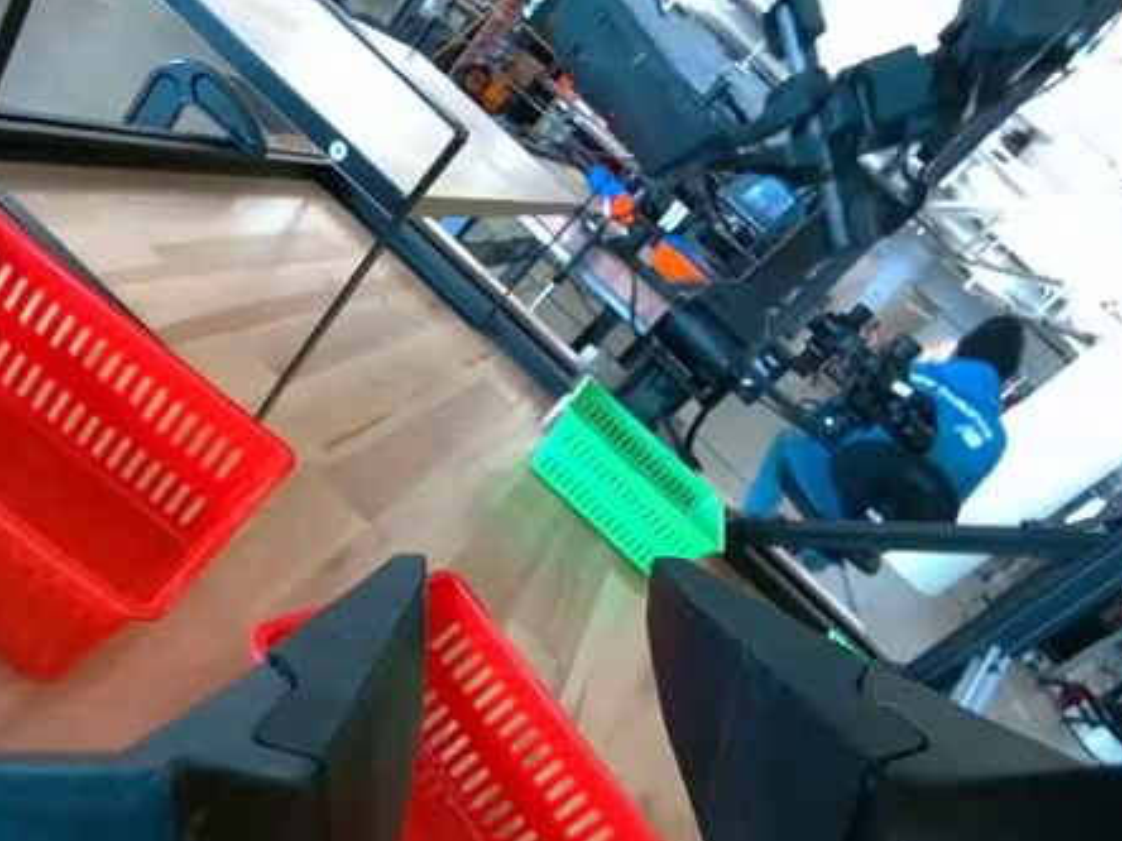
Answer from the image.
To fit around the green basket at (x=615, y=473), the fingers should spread 5.6 inches.
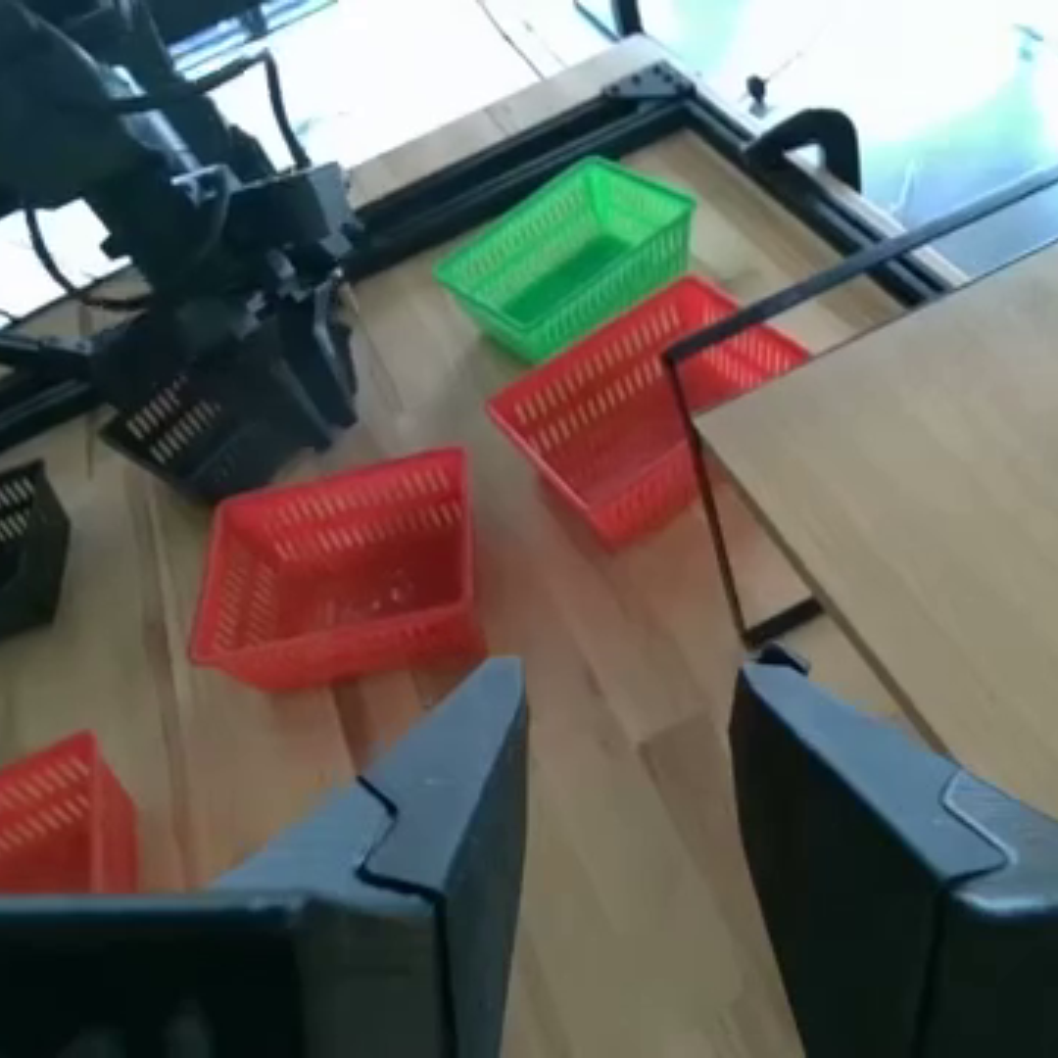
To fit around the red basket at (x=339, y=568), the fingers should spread 6.1 inches.
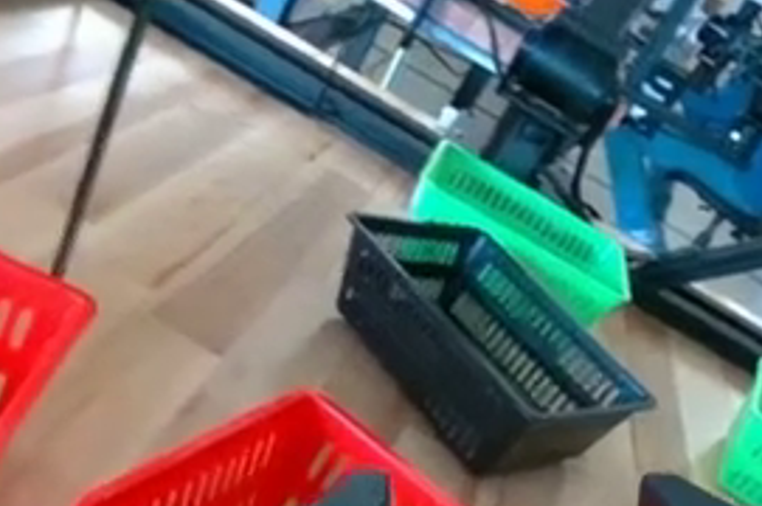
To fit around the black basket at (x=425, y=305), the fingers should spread 6.5 inches.
